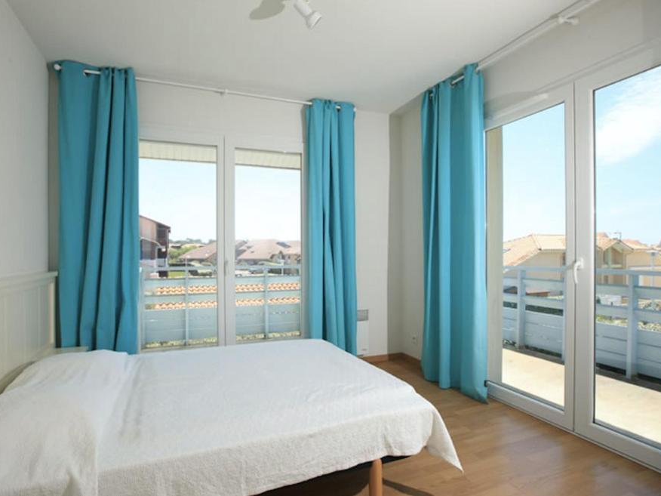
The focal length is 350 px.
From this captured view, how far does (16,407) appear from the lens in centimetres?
119

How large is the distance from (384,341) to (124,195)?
2877mm

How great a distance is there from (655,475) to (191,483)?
7.64 feet

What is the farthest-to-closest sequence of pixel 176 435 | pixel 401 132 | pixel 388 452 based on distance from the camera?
pixel 401 132 > pixel 388 452 > pixel 176 435

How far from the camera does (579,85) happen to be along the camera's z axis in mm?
2317

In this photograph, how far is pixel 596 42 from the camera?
221 centimetres

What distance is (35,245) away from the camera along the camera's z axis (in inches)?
90.8

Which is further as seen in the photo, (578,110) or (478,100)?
(478,100)

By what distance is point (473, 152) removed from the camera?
9.25 ft

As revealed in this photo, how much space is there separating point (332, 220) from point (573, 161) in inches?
74.2

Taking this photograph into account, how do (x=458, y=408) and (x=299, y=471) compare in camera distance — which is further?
(x=458, y=408)

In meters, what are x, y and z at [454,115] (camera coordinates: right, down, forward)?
(1.05, -1.13, 3.07)

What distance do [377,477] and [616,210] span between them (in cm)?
204

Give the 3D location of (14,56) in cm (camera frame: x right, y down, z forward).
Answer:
(-193, -117, 202)

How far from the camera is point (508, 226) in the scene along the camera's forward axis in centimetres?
288

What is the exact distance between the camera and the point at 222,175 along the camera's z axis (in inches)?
124

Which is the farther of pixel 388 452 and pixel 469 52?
pixel 469 52

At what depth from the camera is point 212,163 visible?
10.3 ft

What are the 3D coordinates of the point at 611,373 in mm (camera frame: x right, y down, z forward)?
(1706, 765, 2258)

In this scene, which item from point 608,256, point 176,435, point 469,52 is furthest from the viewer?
point 469,52

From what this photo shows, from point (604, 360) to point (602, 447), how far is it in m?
0.50

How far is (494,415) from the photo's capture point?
8.53 feet

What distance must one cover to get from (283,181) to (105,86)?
1637mm
